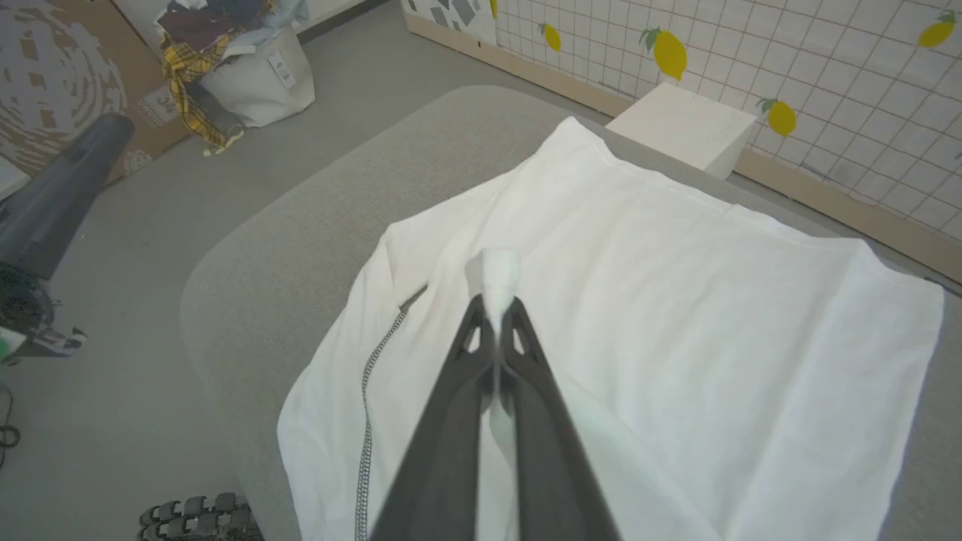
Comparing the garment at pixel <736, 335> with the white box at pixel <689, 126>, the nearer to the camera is the garment.
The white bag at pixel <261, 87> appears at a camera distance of 49.7 inches.
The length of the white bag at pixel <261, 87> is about 13.6 inches.
